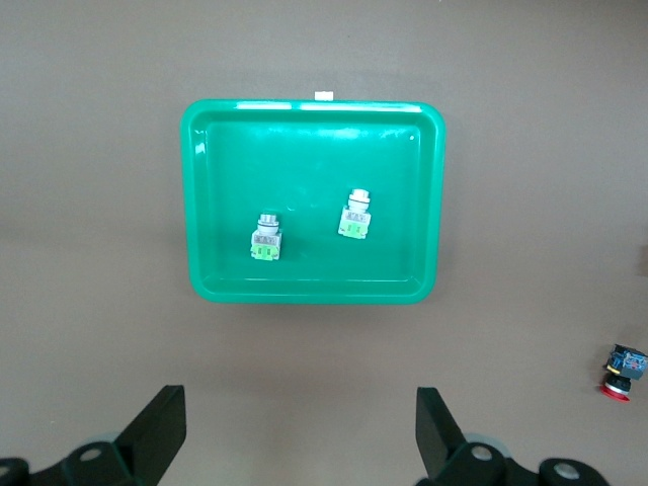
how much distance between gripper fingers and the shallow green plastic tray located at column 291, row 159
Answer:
Approximately 40.4 cm.
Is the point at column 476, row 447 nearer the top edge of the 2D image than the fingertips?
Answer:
No.
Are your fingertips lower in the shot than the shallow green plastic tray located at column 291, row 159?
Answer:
Yes.
